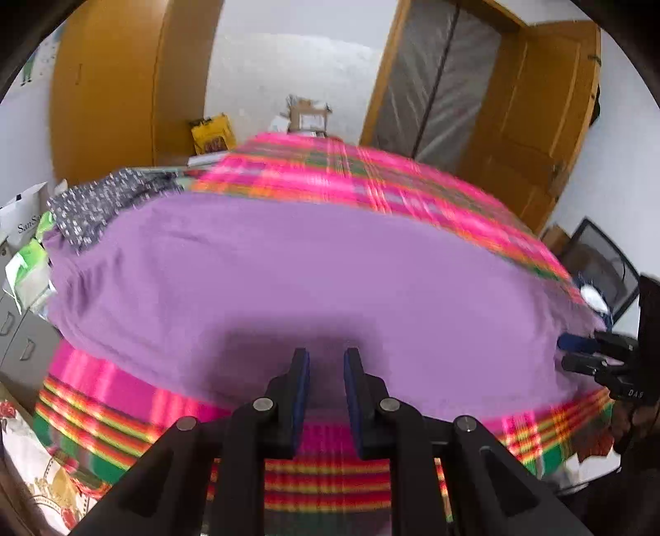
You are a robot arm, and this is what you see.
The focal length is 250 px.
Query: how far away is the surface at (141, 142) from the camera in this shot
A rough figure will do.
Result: 28 inches.
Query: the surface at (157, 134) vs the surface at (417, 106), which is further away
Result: The surface at (417, 106).
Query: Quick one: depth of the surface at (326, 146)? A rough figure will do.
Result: 21 inches.
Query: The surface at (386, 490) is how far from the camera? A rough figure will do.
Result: 4 inches.
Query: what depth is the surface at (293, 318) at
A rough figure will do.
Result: 6 inches.
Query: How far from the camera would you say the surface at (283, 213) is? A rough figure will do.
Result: 8 inches.
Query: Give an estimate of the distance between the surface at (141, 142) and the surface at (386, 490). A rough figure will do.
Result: 49 inches.
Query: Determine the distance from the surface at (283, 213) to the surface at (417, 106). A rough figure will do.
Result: 70 inches.
